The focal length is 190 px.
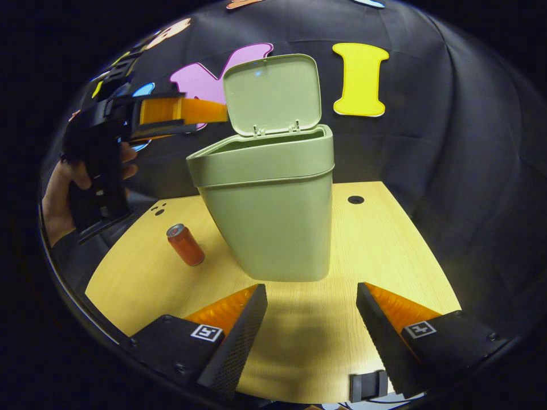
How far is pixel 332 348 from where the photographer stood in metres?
0.191

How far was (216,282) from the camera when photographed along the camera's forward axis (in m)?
0.373

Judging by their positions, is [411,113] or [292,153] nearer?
[292,153]

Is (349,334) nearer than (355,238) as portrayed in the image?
Yes

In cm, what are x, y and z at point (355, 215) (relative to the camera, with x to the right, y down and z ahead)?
(23.0, 3.3, 48.2)

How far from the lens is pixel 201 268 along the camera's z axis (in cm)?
42.1

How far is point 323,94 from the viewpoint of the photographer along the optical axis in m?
0.410

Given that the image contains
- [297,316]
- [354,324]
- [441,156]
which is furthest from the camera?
[441,156]

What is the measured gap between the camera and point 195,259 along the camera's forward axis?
42.6 cm

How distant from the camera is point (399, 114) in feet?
1.284

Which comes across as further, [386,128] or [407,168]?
[407,168]

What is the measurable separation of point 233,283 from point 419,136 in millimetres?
720

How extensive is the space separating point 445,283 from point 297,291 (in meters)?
0.316

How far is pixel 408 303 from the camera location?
0.079m

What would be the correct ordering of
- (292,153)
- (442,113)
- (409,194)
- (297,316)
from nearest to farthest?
1. (292,153)
2. (297,316)
3. (442,113)
4. (409,194)

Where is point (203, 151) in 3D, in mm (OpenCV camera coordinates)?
(-119, -99, 277)

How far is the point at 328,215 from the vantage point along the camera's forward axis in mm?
249

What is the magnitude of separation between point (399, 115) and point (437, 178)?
0.299 metres

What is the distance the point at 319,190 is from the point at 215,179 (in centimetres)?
13.3

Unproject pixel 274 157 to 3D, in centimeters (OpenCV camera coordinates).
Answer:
(0.0, -5.8, 19.4)

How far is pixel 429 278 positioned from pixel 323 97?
22.72 inches

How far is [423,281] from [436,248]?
0.423m

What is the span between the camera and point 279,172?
0.202m
